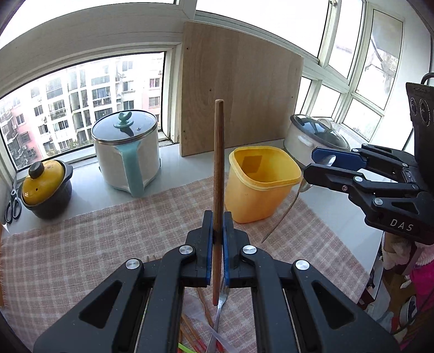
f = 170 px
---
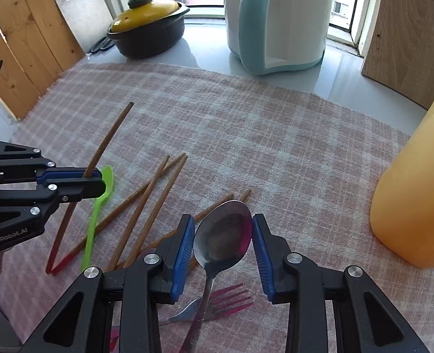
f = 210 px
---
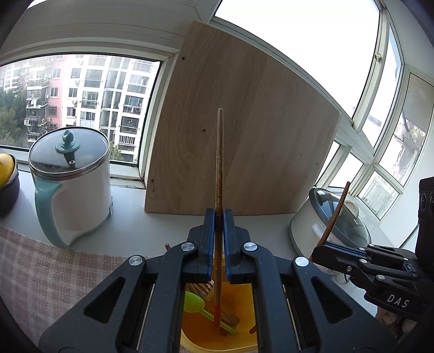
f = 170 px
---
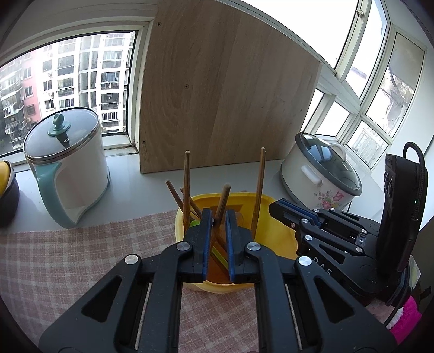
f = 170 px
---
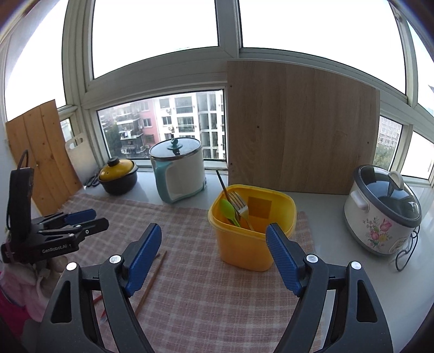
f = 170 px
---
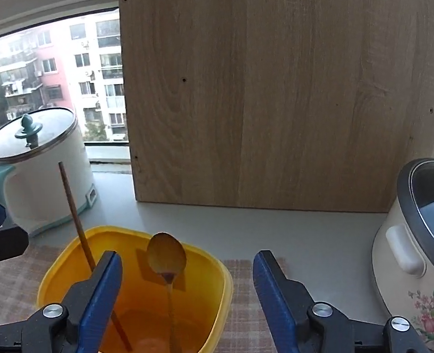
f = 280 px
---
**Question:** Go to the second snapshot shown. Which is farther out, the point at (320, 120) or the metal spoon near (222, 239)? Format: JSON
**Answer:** {"estimate": "point at (320, 120)"}

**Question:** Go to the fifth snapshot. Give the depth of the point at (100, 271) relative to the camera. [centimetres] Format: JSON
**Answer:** {"estimate_cm": 6.1}

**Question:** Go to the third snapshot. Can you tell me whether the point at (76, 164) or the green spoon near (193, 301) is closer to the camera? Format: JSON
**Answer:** {"estimate": "green spoon near (193, 301)"}

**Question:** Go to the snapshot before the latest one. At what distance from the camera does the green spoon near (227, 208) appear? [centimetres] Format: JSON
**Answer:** {"estimate_cm": 30.4}

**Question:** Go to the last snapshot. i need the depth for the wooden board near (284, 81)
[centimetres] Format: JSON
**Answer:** {"estimate_cm": 36.5}

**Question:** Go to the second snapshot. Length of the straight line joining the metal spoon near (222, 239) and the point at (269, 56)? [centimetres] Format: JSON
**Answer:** {"estimate_cm": 23.8}

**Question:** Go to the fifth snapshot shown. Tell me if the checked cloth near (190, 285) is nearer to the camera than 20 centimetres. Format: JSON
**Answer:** {"estimate": false}

